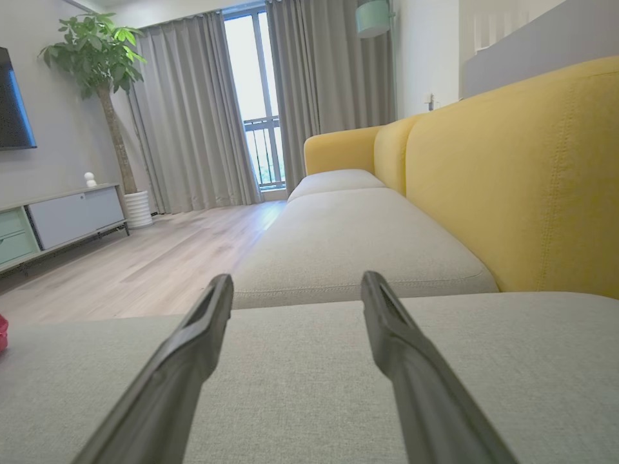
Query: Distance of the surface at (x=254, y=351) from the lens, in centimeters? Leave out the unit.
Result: 35.0
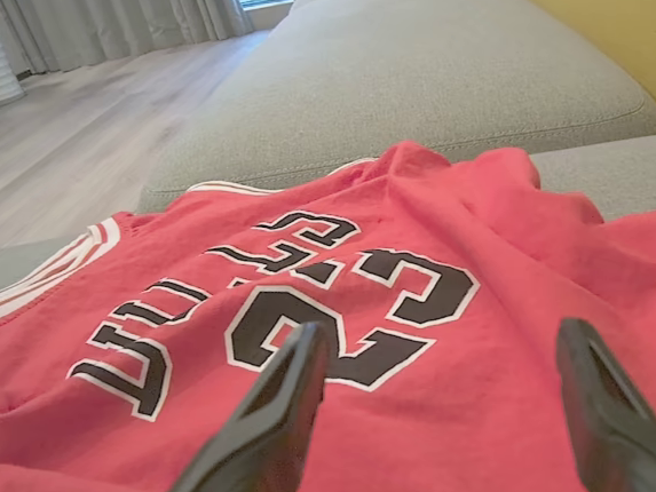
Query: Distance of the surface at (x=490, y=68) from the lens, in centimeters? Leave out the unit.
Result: 62.7
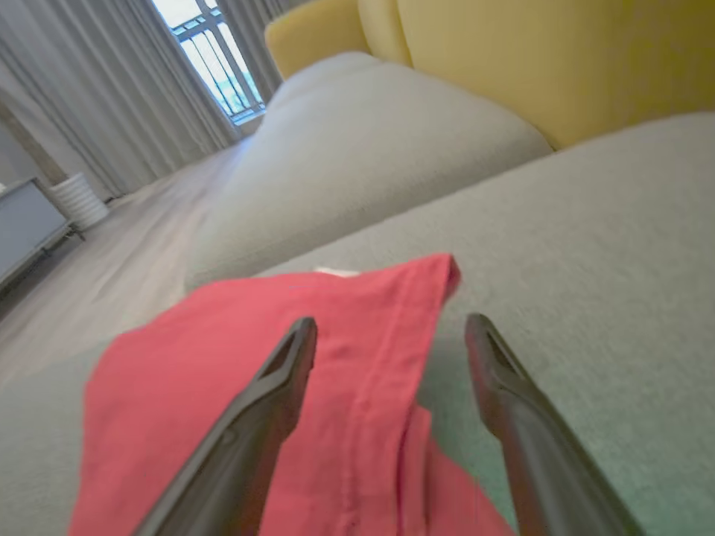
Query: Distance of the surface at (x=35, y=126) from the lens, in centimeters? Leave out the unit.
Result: 298.3
